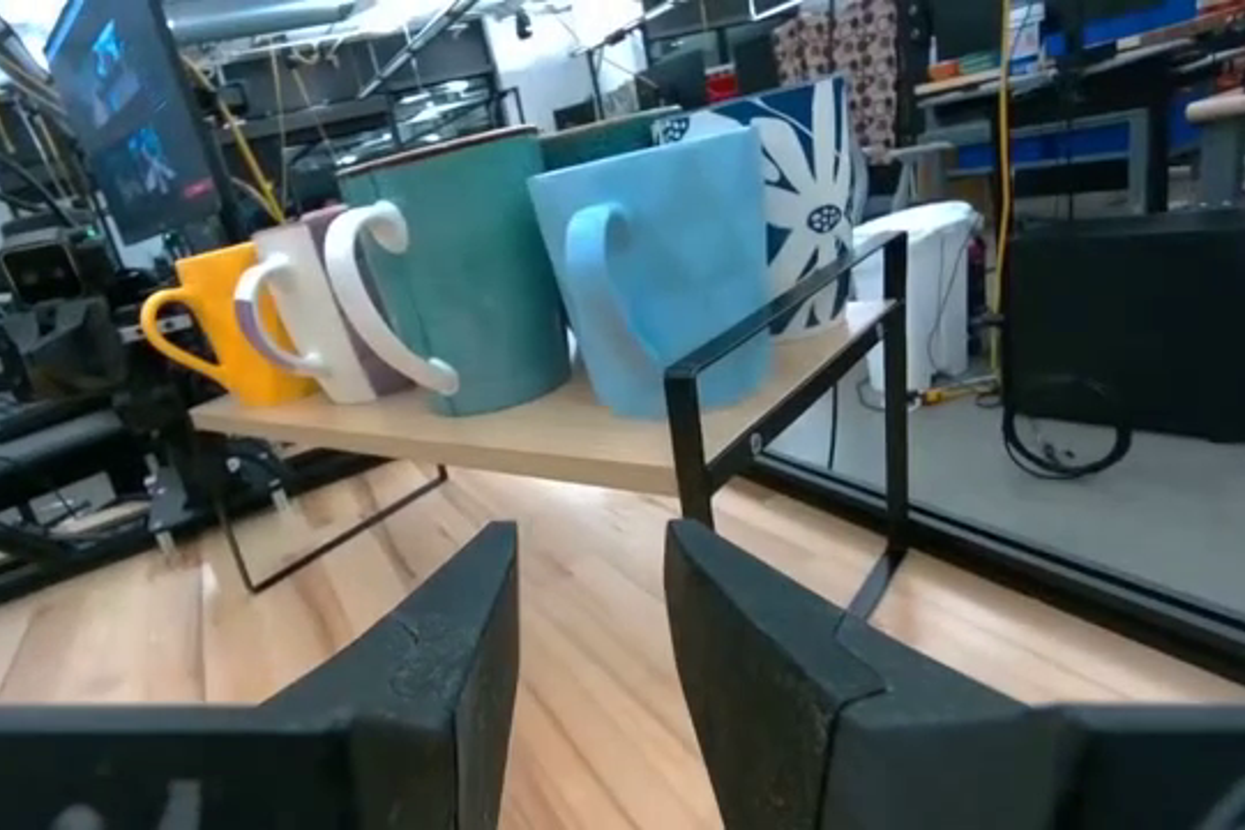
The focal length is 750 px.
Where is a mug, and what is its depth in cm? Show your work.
Location: (439, 217)
Edges: (425, 149), (462, 416)
Span in the image = sqrt((462 - 425)**2 + (416 - 149)**2) = 270 px
Physical span ~ 12.0 cm
Depth = focal length * physical span / span in the image = 750 * 12.0 / 270 = 33.3 cm
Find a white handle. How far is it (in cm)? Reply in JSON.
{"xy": [379, 217], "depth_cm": 30.9}
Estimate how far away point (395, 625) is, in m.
0.072
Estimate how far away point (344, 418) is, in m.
0.403
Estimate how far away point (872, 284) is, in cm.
37.3
